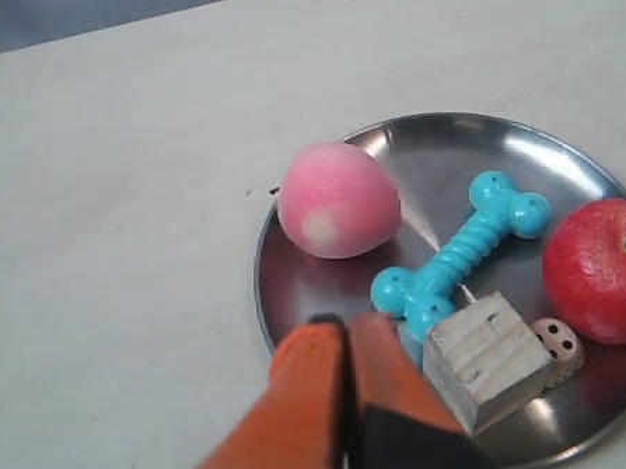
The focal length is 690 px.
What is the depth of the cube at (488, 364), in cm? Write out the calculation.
Real size ≈ 6.0 cm
Opposite edges: (452, 315), (519, 406)
Apparent size = √((519 - 452)² + (406 - 315)²) = 113 px
Depth = focal length · real size / apparent size = 690 · 6.0 / 113 = 36.6 cm
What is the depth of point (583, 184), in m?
0.48
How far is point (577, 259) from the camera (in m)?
0.39
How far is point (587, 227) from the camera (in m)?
0.40
